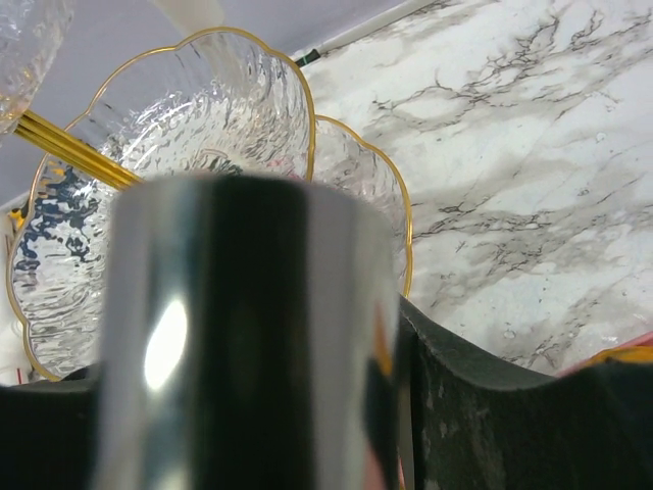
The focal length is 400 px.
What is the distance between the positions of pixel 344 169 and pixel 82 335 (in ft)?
0.711

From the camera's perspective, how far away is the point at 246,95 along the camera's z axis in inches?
9.12

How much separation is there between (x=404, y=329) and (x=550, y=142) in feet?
0.759

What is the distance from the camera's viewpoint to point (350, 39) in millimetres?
381

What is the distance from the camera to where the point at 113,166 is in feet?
0.614

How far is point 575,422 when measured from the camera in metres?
0.036

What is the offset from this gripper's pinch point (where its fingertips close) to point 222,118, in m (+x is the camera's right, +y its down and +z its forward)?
(-0.059, -0.098, 0.093)

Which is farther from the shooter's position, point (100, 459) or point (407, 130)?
point (407, 130)

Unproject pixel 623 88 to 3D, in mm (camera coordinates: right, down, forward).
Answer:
(195, -106, 262)

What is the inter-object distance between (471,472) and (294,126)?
0.570ft

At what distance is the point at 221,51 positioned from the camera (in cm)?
22.6

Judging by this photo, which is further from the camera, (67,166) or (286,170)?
(67,166)

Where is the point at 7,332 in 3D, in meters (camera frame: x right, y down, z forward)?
(-0.323, 0.084, 0.396)

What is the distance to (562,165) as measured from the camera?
0.261 meters

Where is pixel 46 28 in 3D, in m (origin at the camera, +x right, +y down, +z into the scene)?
(-0.076, -0.059, 0.106)

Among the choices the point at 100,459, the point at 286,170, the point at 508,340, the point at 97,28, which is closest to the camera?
the point at 100,459

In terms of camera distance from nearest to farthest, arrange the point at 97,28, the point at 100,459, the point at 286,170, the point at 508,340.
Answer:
the point at 100,459 → the point at 286,170 → the point at 508,340 → the point at 97,28

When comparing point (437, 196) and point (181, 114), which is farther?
point (437, 196)

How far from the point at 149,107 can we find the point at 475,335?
0.250 meters

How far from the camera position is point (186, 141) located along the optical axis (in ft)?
0.815

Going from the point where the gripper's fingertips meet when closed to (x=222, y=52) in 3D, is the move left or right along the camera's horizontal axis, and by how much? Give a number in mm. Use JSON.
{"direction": "left", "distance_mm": 55}

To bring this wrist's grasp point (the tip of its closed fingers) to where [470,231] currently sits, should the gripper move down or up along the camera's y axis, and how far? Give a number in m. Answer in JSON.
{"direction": "up", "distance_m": 0.031}

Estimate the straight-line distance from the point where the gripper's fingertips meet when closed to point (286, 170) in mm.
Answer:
90

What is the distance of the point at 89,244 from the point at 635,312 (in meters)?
0.322

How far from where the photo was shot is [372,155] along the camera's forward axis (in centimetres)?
32.2

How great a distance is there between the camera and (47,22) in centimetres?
10.6

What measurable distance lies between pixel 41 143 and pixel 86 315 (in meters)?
0.115
